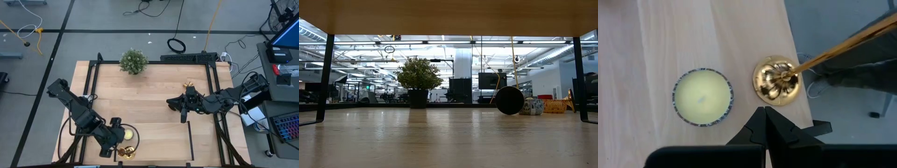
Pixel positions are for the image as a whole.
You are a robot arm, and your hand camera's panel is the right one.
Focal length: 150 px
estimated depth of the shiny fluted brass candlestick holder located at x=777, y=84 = 189 millimetres
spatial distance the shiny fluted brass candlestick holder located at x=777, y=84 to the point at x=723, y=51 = 81 millimetres
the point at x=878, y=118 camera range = 1280 millimetres
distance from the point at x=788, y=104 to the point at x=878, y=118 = 1535 millimetres
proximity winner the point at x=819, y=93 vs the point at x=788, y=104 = The point at x=788, y=104
